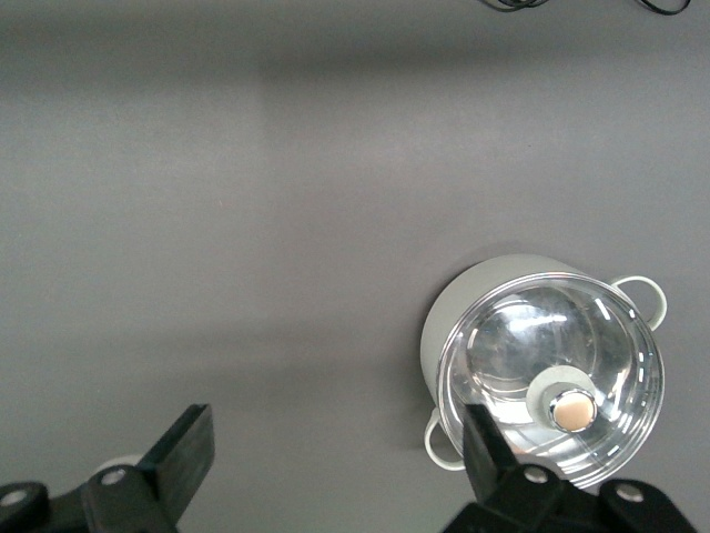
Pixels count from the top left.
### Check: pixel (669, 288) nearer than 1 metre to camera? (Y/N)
Y

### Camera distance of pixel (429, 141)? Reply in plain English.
Measured from the camera, pixel (429, 141) is 0.546 metres away.

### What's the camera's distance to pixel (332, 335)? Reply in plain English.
The estimated depth of pixel (332, 335) from the camera is 0.585 metres.

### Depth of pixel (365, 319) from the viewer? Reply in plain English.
Pixel (365, 319) sits 0.582 metres from the camera.

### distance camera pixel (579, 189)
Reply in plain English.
The estimated depth of pixel (579, 189) from the camera is 0.554 metres.

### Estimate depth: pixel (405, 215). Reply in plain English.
Pixel (405, 215) lies at roughly 0.560 metres from the camera.

